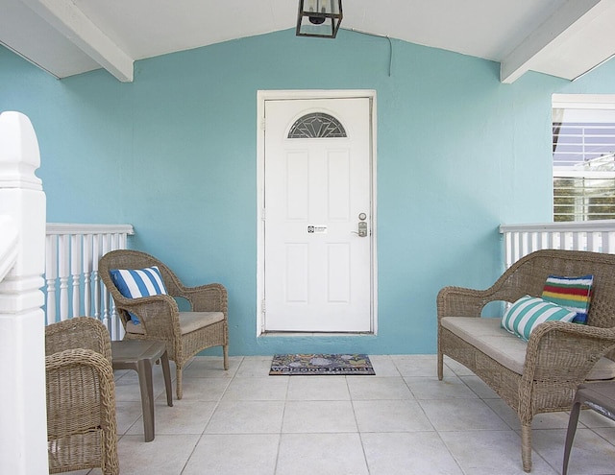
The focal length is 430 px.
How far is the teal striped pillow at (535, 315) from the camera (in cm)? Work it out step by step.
Opposite edges: (501, 325), (575, 313)
Actual span ≈ 39.1 cm
Span in pixels = sqrt((575 - 501)^2 + (325 - 313)^2) = 75 px
Depth = focal length * actual span / span in pixels = 430 * 39.1 / 75 = 224.2 cm
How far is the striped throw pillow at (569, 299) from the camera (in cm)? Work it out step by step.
Opposite edges: (541, 297), (590, 297)
Actual span ≈ 25.1 cm
Span in pixels = 590 - 541 = 49 px
Depth = focal length * actual span / span in pixels = 430 * 25.1 / 49 = 220.3 cm
